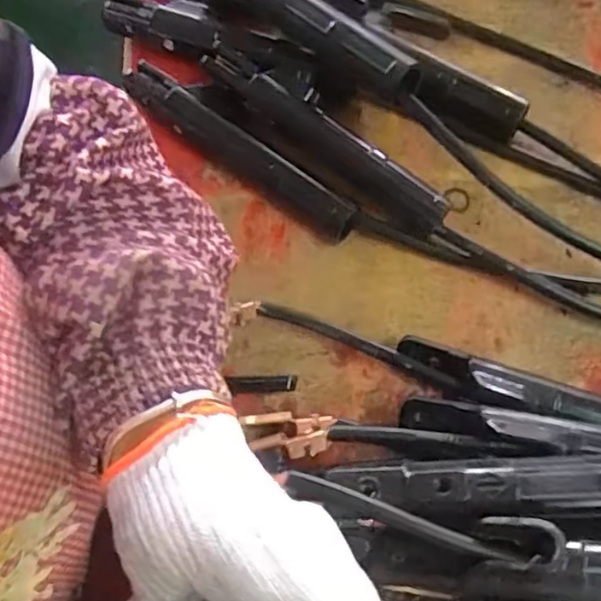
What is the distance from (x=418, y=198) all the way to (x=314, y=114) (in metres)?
0.089

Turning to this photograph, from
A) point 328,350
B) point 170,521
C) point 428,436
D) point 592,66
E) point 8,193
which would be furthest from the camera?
point 592,66

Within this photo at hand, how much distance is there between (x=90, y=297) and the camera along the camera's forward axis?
0.243m

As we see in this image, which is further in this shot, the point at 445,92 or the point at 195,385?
the point at 445,92

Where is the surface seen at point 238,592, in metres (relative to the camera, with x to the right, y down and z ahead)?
(-0.019, 0.090, 0.197)

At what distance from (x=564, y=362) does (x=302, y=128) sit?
22.3cm

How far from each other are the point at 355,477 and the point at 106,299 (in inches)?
5.93

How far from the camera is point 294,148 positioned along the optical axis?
422mm

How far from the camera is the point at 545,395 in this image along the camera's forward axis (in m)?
0.359

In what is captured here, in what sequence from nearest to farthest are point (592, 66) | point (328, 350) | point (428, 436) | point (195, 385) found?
point (195, 385) → point (428, 436) → point (328, 350) → point (592, 66)

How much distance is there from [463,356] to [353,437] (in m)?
0.083

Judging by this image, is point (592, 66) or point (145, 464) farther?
point (592, 66)

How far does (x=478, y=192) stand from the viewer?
1.423 feet

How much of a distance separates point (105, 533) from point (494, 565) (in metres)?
0.213

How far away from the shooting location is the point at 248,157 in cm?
43.3

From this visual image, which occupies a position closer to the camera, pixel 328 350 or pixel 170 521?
pixel 170 521

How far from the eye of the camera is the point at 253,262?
42.6 centimetres

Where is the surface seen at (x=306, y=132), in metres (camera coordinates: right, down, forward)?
(0.004, -0.111, 0.421)

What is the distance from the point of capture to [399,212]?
1.336 ft

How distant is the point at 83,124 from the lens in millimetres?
295

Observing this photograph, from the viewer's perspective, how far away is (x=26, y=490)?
0.246 meters

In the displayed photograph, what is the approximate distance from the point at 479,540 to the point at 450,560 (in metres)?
0.017

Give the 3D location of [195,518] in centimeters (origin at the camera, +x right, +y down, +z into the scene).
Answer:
(-3.4, 7.0, 20.6)
